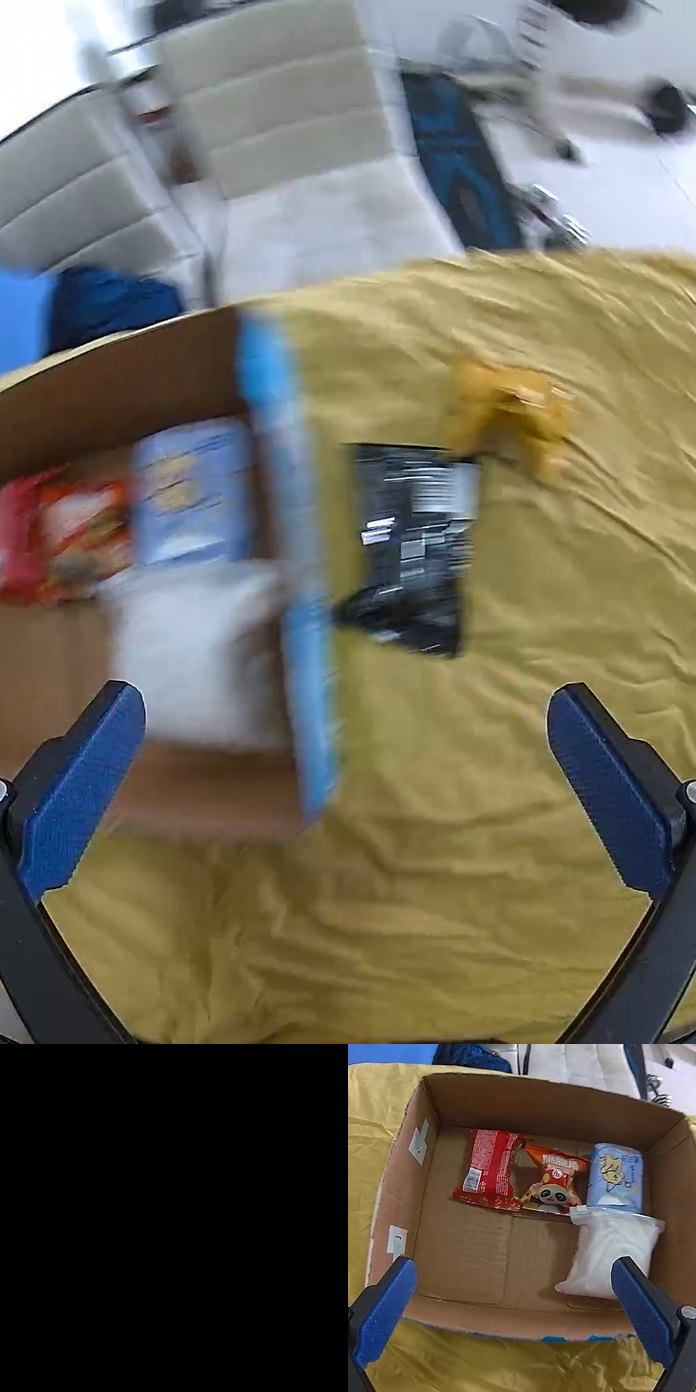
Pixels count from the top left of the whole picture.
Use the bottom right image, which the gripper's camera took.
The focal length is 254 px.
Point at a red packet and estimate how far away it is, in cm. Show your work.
Location: (488, 1168)
Endpoints: (485, 1207), (498, 1130)
Size in the image = √((498 − 485)² + (1207 − 1130)²) = 78 px
Real size ≈ 9.6 cm
Depth = focal length × real size ÷ size in the image = 254 × 9.6 ÷ 78 = 31.3 cm
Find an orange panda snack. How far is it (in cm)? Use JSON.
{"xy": [554, 1181], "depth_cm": 27.9}
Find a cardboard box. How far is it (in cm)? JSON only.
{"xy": [694, 1220], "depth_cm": 22.7}
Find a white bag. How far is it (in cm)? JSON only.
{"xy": [609, 1253], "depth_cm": 24.7}
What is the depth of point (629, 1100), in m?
0.257
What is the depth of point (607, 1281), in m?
0.241
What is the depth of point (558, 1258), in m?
0.299
